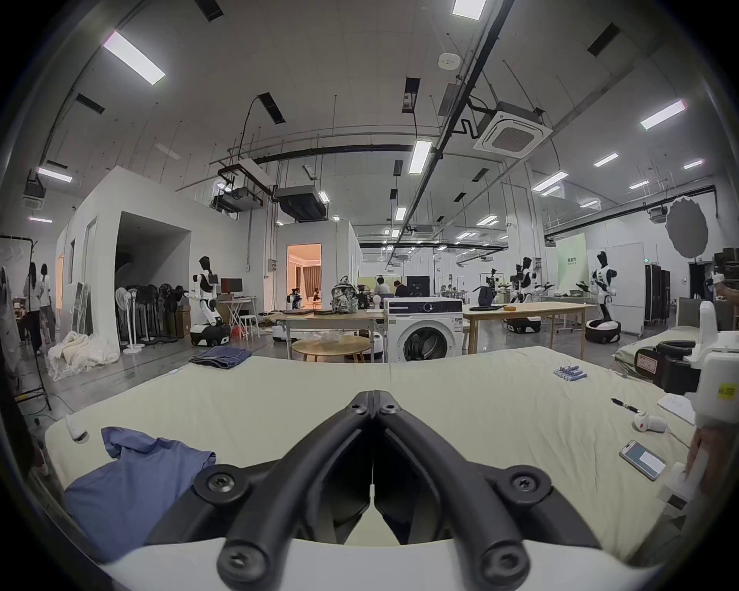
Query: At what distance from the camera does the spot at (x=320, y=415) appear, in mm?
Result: Around 589 mm.
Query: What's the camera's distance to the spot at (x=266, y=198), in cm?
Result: Its depth is about 584.0 cm.
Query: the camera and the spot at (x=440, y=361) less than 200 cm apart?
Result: yes
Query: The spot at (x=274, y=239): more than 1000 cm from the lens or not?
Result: no
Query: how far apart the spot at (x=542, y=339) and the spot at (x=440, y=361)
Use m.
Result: Around 3.626 m, point to point.
